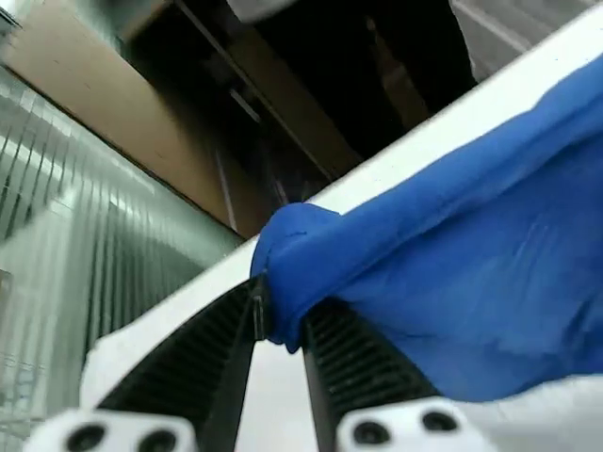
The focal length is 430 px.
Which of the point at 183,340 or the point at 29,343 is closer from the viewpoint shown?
the point at 183,340

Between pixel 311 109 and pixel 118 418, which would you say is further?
pixel 311 109

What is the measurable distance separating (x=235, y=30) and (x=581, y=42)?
3.228 ft

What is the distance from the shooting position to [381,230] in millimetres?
122

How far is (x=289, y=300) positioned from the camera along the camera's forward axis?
0.400 ft

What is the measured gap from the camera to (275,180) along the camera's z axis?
5.513ft

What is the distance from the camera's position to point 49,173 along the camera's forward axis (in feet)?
2.72

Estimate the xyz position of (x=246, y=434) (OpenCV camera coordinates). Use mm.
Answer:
(-46, 217, 435)

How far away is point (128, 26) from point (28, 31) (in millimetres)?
468

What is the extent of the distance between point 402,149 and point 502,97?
119 mm

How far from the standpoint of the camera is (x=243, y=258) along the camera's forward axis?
1.830 feet

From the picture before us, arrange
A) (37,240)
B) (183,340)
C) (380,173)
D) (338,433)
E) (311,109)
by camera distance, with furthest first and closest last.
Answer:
(311,109) > (37,240) > (380,173) > (183,340) > (338,433)

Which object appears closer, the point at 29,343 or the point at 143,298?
the point at 29,343

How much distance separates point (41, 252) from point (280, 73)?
85.7 centimetres

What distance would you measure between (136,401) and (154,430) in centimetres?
1.3

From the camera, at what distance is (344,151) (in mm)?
1433

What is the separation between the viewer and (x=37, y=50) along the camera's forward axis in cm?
94.3

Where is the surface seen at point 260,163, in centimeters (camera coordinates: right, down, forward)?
(-12.9, -23.6, 177.5)

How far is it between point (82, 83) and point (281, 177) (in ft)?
2.65

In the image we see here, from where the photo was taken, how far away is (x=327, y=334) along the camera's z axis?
0.348ft

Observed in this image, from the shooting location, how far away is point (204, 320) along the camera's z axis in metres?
0.11

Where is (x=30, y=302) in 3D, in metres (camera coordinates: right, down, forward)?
(-0.405, 0.128, 0.669)

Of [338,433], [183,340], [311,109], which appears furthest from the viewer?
[311,109]
